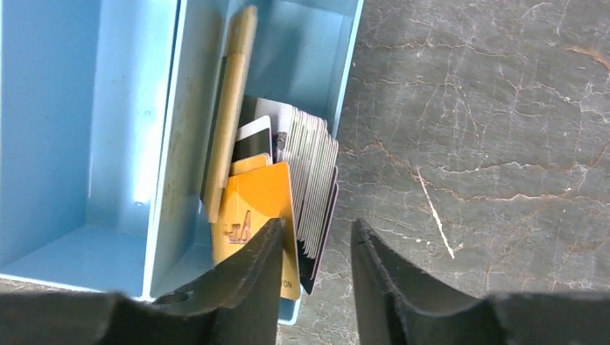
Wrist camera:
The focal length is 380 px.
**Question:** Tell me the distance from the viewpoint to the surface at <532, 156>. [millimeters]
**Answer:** approximately 238 millimeters

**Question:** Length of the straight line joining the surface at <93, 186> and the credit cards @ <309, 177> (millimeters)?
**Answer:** approximately 161 millimeters

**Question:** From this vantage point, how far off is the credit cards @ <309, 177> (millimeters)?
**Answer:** approximately 162 millimeters

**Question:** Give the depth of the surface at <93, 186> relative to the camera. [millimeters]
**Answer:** approximately 247 millimeters

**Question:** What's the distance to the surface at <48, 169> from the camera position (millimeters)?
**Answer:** approximately 211 millimeters

